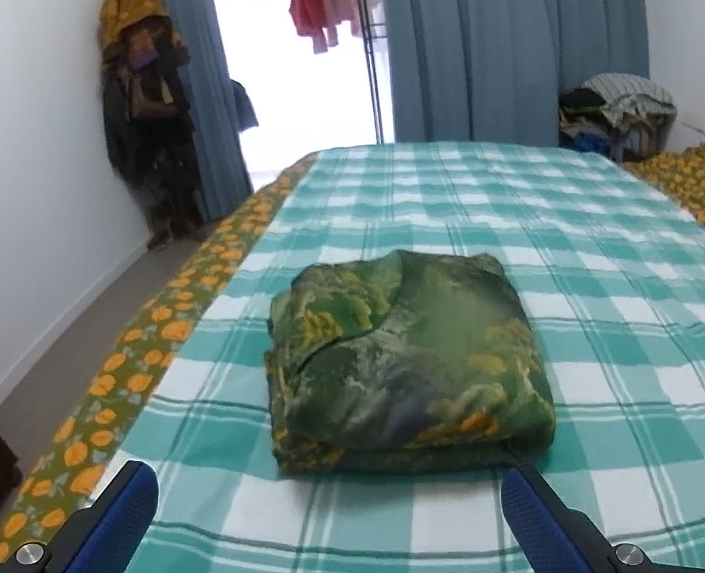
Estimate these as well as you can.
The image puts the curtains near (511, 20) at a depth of 181.7 centimetres.
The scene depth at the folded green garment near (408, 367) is 34.1 centimetres.
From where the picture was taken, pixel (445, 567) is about 26.3 centimetres away.
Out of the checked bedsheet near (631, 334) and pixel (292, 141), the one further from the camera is pixel (292, 141).
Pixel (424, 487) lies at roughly 33.4 centimetres from the camera.
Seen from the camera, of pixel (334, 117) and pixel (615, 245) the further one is pixel (334, 117).
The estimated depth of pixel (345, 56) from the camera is 249.4 centimetres.
